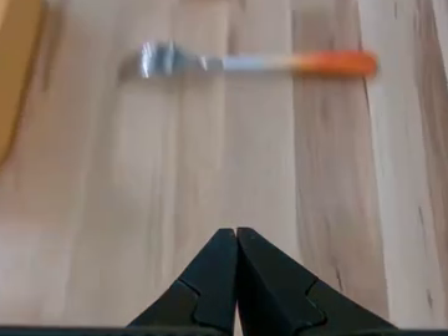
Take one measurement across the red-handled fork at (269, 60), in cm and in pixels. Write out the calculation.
Physical span ≈ 17.0 cm
Edges: (127, 60), (376, 60)
Span in the image = 376 - 127 = 249 px
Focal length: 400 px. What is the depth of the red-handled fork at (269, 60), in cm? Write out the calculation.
Depth = focal length * physical span / span in the image = 400 * 17.0 / 249 = 27.3 cm
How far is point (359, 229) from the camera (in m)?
0.217
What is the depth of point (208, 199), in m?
0.243
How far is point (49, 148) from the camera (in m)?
0.284
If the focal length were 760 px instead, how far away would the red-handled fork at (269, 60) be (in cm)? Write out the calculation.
Depth = focal length * physical span / span in the image = 760 * 17.0 / 249 = 51.9 cm
